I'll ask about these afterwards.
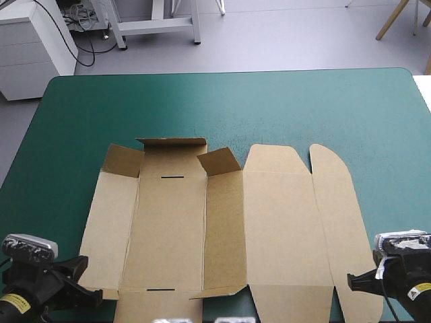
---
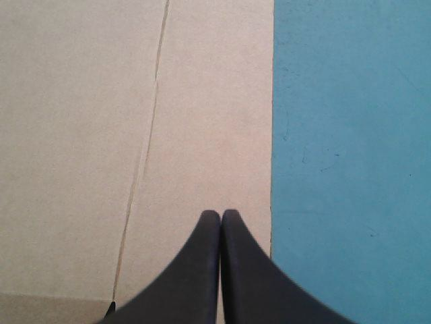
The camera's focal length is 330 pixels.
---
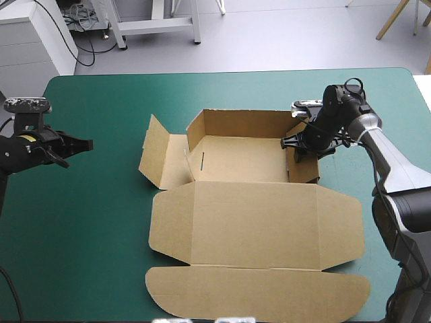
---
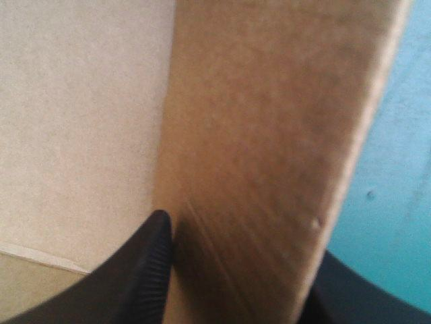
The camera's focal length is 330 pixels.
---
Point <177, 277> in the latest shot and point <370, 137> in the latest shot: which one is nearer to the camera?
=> point <177, 277> in the latest shot
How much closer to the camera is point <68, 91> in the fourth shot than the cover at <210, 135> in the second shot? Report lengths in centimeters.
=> 9.5
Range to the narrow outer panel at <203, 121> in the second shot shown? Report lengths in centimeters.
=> 27.0
